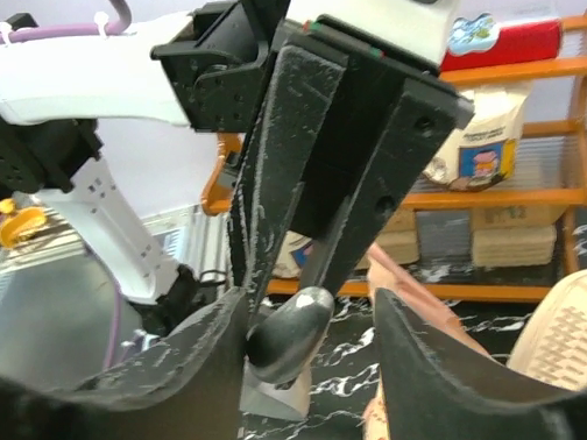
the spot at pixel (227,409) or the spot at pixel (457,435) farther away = the spot at pixel (227,409)
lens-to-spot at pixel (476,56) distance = 17.9 inches
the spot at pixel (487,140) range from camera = 18.8 inches
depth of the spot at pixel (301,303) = 4.7 inches
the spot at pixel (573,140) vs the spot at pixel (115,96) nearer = the spot at pixel (115,96)
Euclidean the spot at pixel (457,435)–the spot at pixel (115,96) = 12.6 inches
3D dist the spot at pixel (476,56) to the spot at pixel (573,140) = 7.3 inches
